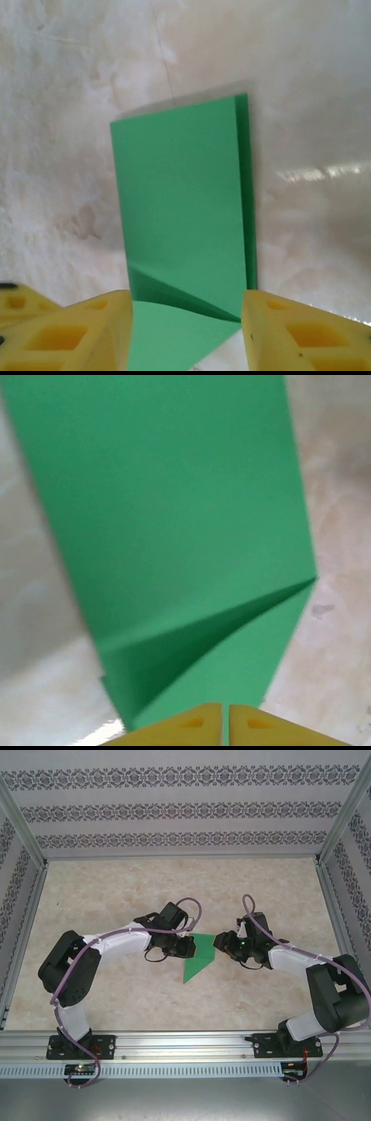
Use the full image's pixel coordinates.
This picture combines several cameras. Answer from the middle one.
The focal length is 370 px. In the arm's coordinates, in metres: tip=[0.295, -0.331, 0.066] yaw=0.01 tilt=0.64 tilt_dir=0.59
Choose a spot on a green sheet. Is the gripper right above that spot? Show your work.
Green sheet: at (173, 517)
Going straight down, the gripper lands at: (155, 665)
Error right in the image ~ 0.007 m
Error up in the image ~ 0.054 m
Image right, in the arm's axes = (cos(yaw), sin(yaw)) = (cos(0.01), sin(0.01)) = (1.000, 0.010)
Image up, in the arm's axes = (-sin(yaw), cos(yaw)) = (-0.010, 1.000)
Move = error right * image right + error up * image up = 0.007 * (1.000, 0.010) + 0.054 * (-0.010, 1.000) = (0.006, 0.054) m
New position = tip + move = (0.295, -0.331) + (0.006, 0.054) = (0.301, -0.277) m
Length of the move = sqrt(0.006**2 + 0.054**2) = 0.054 m
Lined up (within 0.02 m)? 0.054 >= 0.02, so no
